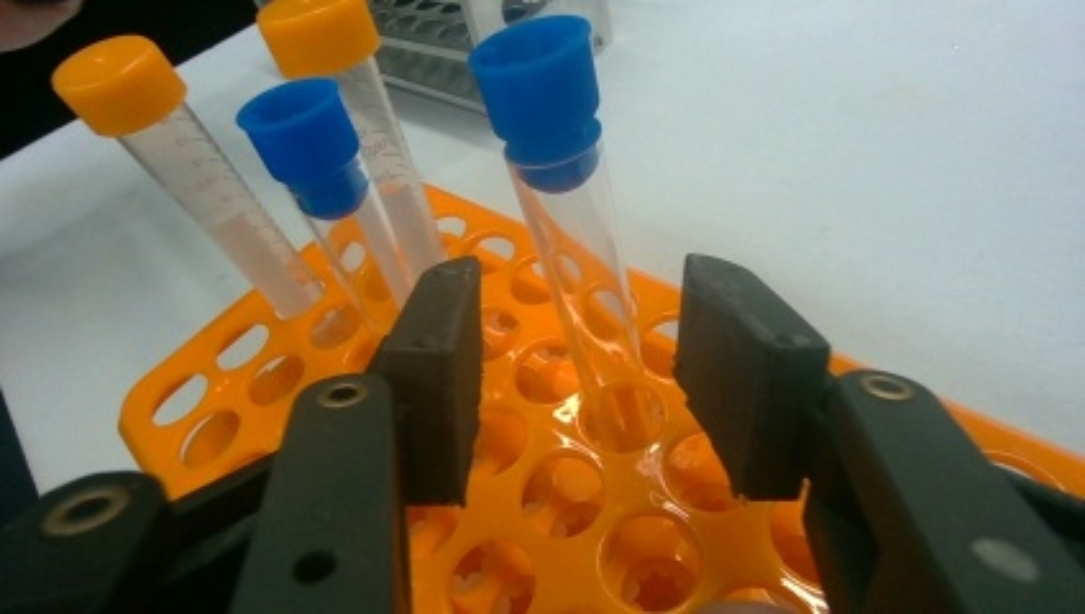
If the blue-capped tube seen at (x=533, y=67) is going to bump into the blue cap seen at (x=295, y=124) by moving sideways, it has to move which way in the picture, right or left? Format: JSON
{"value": "left"}
Looking at this photo, which side of the blue cap seen at (x=295, y=124) holds the blue-capped tube seen at (x=533, y=67), left or right? Format: JSON
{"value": "right"}
